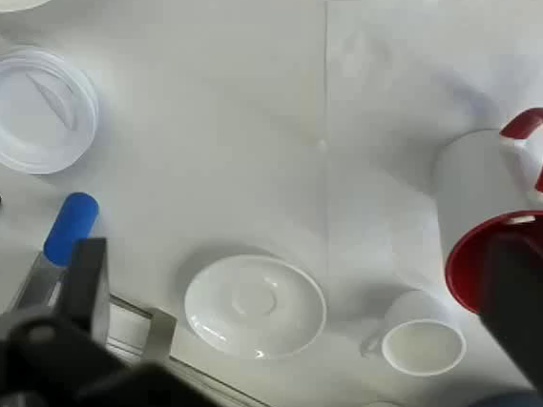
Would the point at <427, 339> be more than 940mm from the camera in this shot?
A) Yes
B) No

B)

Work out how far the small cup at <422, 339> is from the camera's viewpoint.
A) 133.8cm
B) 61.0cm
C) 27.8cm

B)

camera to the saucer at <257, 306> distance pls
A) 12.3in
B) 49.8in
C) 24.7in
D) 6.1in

C)

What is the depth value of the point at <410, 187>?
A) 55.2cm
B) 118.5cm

A)

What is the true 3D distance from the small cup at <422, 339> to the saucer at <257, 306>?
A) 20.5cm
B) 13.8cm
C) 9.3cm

B)

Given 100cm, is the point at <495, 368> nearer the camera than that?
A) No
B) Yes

B)

